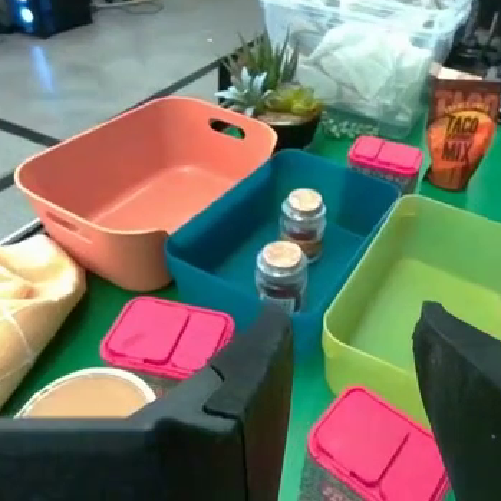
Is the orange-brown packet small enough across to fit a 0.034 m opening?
No.
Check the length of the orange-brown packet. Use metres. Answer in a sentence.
I make the orange-brown packet about 0.125 m.
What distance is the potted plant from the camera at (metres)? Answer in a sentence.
It's roughly 0.525 m from the lens.
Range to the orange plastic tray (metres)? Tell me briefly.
Roughly 0.478 m.
